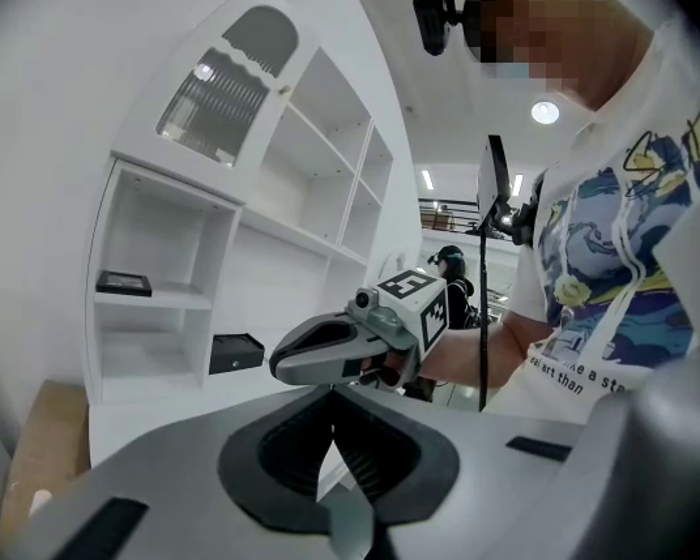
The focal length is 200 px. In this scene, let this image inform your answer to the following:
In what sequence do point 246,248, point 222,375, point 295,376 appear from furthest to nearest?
point 246,248, point 222,375, point 295,376

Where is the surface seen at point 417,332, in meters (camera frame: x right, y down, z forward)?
(0.066, 0.050, 0.184)

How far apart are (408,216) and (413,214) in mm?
202

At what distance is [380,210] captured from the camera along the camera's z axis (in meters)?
0.96

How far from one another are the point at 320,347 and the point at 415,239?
2385mm

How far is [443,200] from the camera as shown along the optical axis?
4.43 metres

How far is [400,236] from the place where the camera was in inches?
71.16

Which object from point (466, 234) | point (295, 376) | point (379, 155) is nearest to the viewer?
point (295, 376)

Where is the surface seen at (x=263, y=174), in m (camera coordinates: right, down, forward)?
(-0.320, -0.402, 0.652)

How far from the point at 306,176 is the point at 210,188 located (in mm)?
565

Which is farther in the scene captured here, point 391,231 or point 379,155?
point 391,231

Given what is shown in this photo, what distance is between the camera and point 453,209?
424.1cm

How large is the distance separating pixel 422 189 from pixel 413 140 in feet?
4.04

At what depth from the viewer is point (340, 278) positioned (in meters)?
1.06

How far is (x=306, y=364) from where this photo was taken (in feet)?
0.47

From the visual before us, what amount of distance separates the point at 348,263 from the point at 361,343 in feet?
2.88

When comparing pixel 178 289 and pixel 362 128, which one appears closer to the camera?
pixel 178 289

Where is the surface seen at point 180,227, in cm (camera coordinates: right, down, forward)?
(-50.5, -16.4, 46.7)

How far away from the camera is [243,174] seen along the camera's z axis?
14.88 inches

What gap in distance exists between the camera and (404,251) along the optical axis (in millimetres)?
1971

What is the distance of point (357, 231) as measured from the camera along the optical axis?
39.03 inches

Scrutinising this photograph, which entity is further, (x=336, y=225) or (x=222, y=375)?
(x=336, y=225)

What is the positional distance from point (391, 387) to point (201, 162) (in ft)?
1.62
